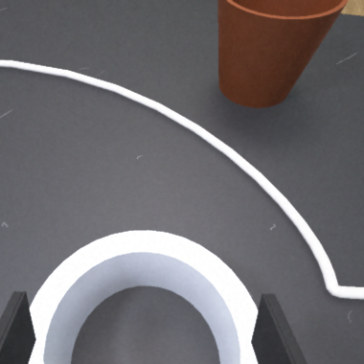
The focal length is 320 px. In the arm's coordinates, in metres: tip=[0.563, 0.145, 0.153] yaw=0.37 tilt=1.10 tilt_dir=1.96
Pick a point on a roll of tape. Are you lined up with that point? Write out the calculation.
Roll of tape: pixel (142, 268)
Spot straight below the gripper: (148, 352)
Error right in the picture ≈ -0.003 m
Error up in the picture ≈ 0.034 m
Picture right, in the arm's axes = (cos(yaw), sin(yaw)) = (cos(0.37), sin(0.37)) = (0.932, 0.362)
Picture up, in the arm's axes = (-sin(yaw), cos(yaw)) = (-0.362, 0.932)
Move = error right * picture right + error up * picture up = -0.003 * (0.932, 0.362) + 0.034 * (-0.362, 0.932) = (-0.015, 0.031) m
Target = tip + move = (0.563, 0.145) + (-0.015, 0.031) = (0.548, 0.176) m
Distance to move = sqrt((-0.015)^2 + 0.031^2) = 0.034 m
Lined up (within 0.02 m)? 0.034 >= 0.02, so no
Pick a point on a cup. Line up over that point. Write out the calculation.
Cup: pixel (269, 46)
Spot straight below the gripper: (148, 352)
Error right in the picture ≈ 0.082 m
Error up in the picture ≈ 0.174 m
Picture right, in the arm's axes = (cos(yaw), sin(yaw)) = (cos(0.37), sin(0.37)) = (0.932, 0.362)
Picture up, in the arm's axes = (-sin(yaw), cos(yaw)) = (-0.362, 0.932)
Move = error right * picture right + error up * picture up = 0.082 * (0.932, 0.362) + 0.174 * (-0.362, 0.932) = (0.013, 0.192) m
Target = tip + move = (0.563, 0.145) + (0.013, 0.192) = (0.576, 0.337) m
Distance to move = sqrt(0.013^2 + 0.192^2) = 0.192 m
Already lined up (within 0.02 m)? 0.192 >= 0.02, so no
